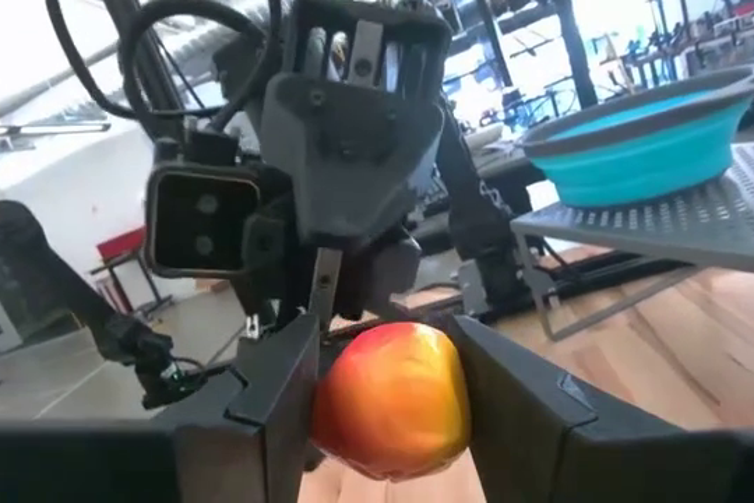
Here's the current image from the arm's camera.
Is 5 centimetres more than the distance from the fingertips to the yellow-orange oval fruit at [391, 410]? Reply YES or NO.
YES

